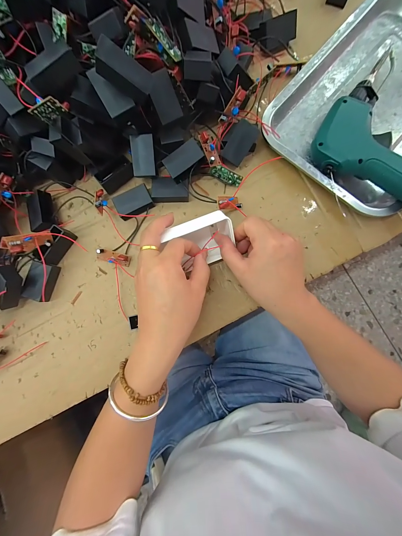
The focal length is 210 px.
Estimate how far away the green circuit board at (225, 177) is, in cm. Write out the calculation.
Edge pixels: (210, 167), (240, 184)
Physical size ≈ 4.5 cm
Size in pixels = √((240 − 210)² + (184 − 167)²) = 34 px
Depth = focal length × physical size / size in pixels = 210 × 4.5 / 34 = 27.8 cm
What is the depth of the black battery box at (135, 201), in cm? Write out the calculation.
Edge pixels: (116, 210), (150, 194)
Physical size ≈ 5.0 cm
Size in pixels = √((150 − 116)² + (210 − 194)²) = 38 px
Depth = focal length × physical size / size in pixels = 210 × 5.0 / 38 = 27.6 cm
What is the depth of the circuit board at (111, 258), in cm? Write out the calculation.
Edge pixels: (96, 252), (130, 261)
Physical size ≈ 4.6 cm
Size in pixels = √((130 − 96)² + (261 − 252)²) = 35 px
Depth = focal length × physical size / size in pixels = 210 × 4.6 / 35 = 27.6 cm
